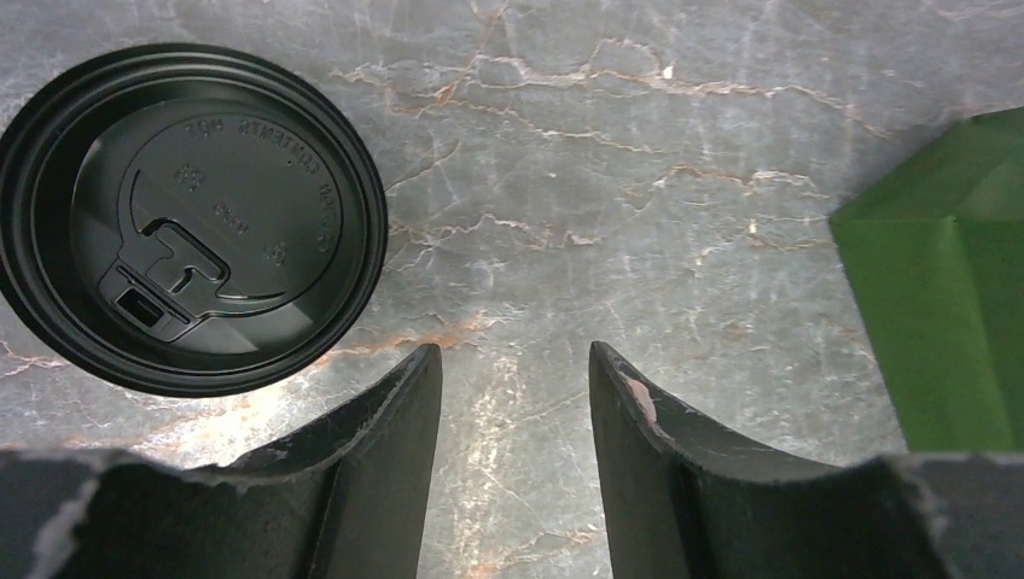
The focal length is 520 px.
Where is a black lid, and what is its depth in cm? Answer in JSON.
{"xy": [193, 217], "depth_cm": 14.4}
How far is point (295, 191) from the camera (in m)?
0.152
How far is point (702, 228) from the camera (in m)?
0.229
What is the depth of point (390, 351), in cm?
19.0
